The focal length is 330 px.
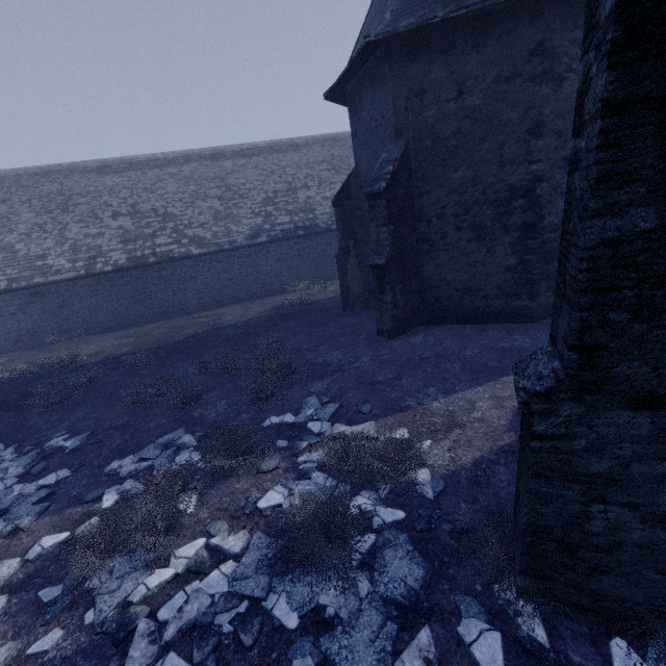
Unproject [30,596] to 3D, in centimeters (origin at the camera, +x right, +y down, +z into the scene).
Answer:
(-362, 316, 398)

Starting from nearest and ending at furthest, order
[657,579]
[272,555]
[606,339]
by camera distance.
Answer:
[606,339], [657,579], [272,555]

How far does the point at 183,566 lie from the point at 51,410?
25.1ft

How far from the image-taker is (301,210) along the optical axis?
19.9m

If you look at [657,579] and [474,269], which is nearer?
[657,579]

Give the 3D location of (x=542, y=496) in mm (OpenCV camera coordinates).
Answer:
(1646, 1286, 2613)

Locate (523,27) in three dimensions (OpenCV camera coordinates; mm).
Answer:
(4045, -6470, 7055)

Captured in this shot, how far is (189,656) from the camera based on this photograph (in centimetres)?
315

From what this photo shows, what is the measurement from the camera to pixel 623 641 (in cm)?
270

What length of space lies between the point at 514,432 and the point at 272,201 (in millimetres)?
18849

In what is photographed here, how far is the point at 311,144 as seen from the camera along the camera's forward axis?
23.6 meters

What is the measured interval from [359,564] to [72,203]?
76.0 ft

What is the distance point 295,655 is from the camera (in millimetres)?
2988

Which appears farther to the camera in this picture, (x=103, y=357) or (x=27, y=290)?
(x=27, y=290)

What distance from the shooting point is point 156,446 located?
20.8 ft

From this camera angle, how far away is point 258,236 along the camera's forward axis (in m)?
18.5

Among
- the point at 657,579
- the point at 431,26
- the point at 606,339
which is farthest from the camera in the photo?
the point at 431,26

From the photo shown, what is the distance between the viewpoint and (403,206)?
900 cm

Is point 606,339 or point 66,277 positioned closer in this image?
point 606,339

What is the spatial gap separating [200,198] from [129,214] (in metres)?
3.93

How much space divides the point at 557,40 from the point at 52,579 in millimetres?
12811

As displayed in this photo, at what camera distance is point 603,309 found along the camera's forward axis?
2.00 m

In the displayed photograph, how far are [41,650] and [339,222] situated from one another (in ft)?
38.0
